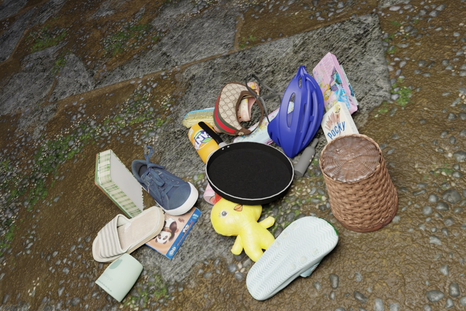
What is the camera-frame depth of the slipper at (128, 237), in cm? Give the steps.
Opposite edges: (92, 256), (162, 210)
Actual size parallel to the image plane ≈ 23.2 cm
Apparent size = √((162 − 92)² + (256 − 210)²) = 84 px
Focal length ≈ 400 px
Distance = focal length × actual size ÷ apparent size = 400 × 23.2 ÷ 84 = 110.5 cm
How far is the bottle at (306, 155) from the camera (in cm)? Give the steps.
Opposite edges: (317, 138), (297, 175)
Actual size parallel to the image plane ≈ 11.3 cm
Apparent size = √((317 − 297)² + (175 − 138)²) = 42 px
Distance = focal length × actual size ÷ apparent size = 400 × 11.3 ÷ 42 = 107.6 cm
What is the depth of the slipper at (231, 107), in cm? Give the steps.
Opposite edges: (238, 82), (238, 135)
Actual size parallel to the image plane ≈ 16.3 cm
Apparent size = 135 − 82 = 53 px
Distance = focal length × actual size ÷ apparent size = 400 × 16.3 ÷ 53 = 123.0 cm
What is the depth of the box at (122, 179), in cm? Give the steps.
Opposite edges: (96, 156), (143, 211)
Actual size parallel to the image plane ≈ 20.8 cm
Apparent size = √((143 − 96)² + (211 − 156)²) = 72 px
Distance = focal length × actual size ÷ apparent size = 400 × 20.8 ÷ 72 = 115.6 cm
